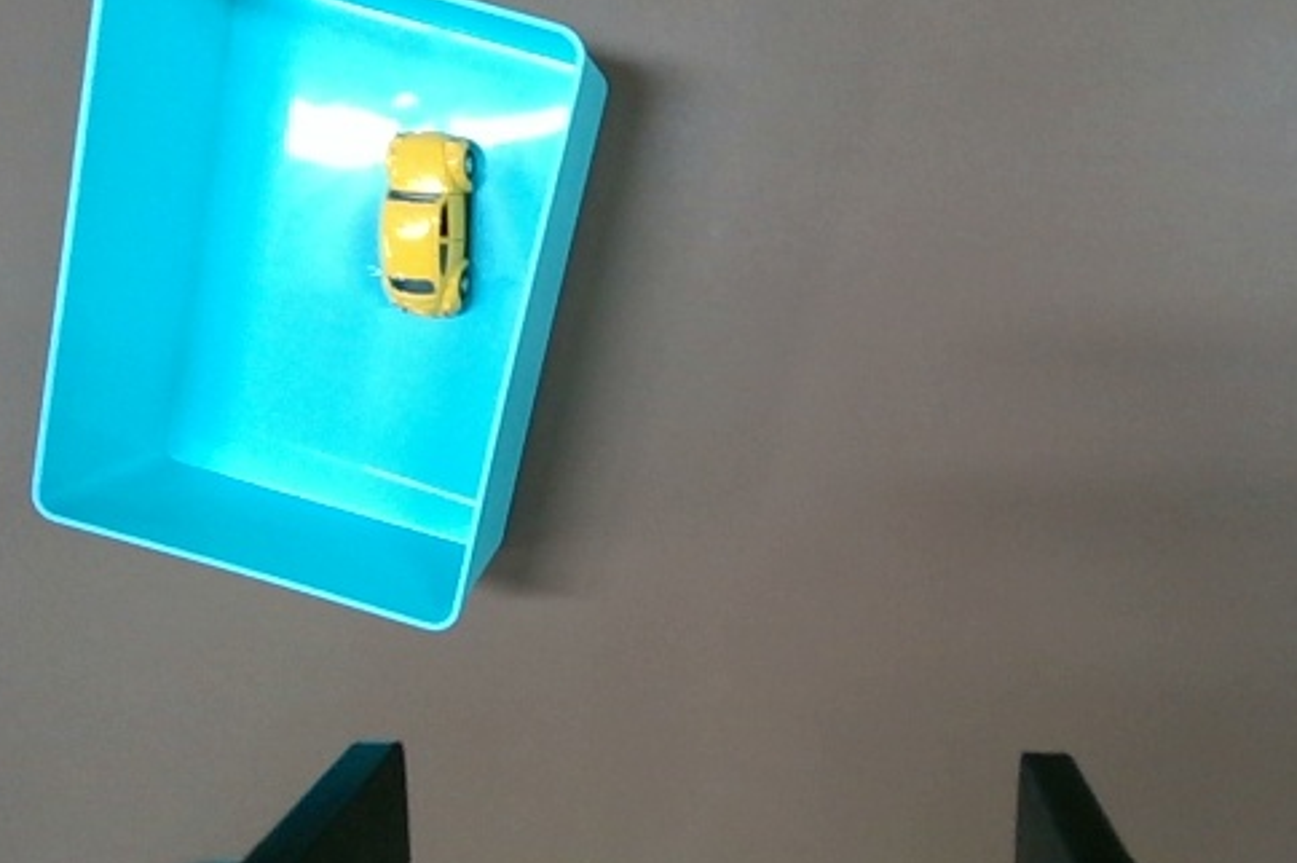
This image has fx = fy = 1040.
To get the yellow beetle car out of the picture by the longest sideways route, do I slide it left or right?

Right.

Would lifting the yellow beetle car straight up in the picture leave it on the left side of the image?

Yes.

